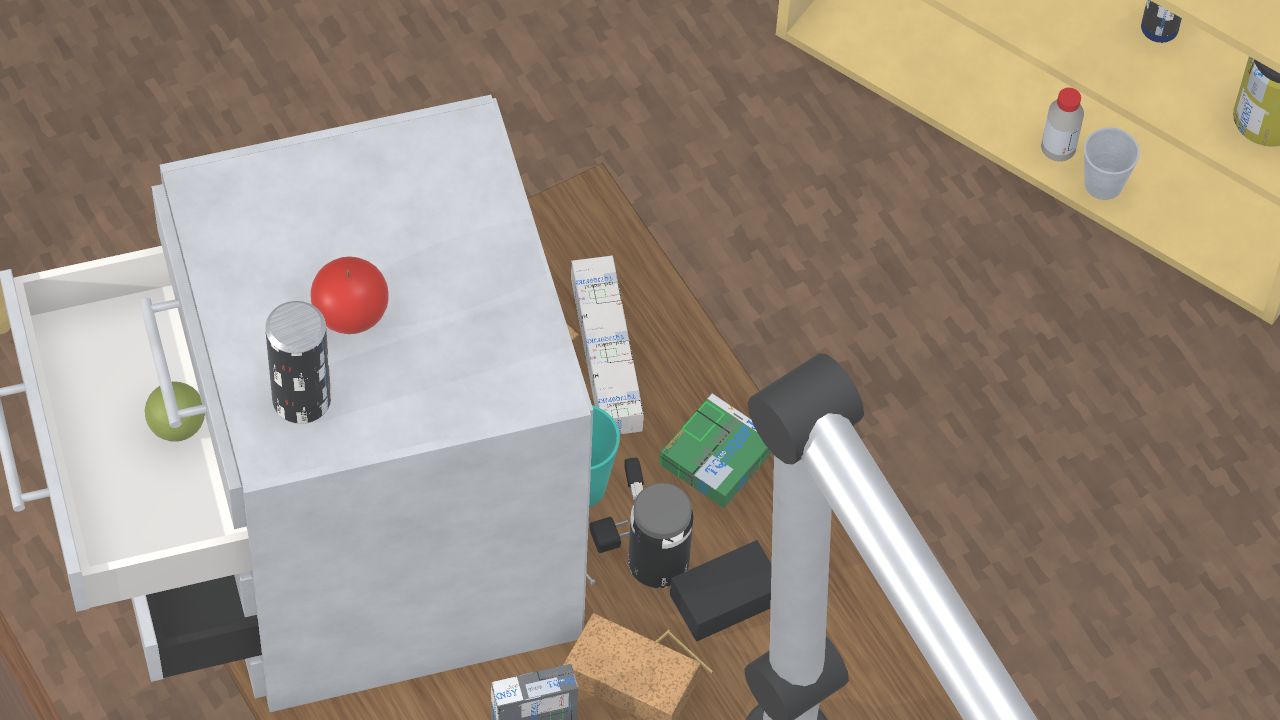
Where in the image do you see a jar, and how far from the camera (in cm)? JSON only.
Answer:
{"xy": [660, 534], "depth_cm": 388.7}

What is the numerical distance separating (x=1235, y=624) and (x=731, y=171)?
900mm

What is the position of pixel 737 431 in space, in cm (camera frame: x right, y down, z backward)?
(10.0, 7.4, -405.2)

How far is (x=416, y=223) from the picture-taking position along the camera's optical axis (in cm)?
366.1

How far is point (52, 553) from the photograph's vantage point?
4869 millimetres

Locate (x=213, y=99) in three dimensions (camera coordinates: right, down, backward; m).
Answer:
(-0.565, -0.345, -5.218)

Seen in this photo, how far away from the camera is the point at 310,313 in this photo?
3.452m

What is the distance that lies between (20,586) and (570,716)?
1.189 metres

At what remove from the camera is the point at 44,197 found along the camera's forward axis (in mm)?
5132

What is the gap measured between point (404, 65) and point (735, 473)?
139.2 centimetres

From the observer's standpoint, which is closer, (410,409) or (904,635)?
(410,409)

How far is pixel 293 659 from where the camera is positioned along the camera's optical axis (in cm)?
381.9

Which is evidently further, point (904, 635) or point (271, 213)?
point (904, 635)

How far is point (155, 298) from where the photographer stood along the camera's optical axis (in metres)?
3.816

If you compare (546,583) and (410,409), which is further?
(546,583)

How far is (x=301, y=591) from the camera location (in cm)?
370.2

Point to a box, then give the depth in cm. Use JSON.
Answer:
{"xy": [715, 451], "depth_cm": 403.9}

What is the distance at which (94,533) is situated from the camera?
3.684m

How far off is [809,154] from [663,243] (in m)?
0.240
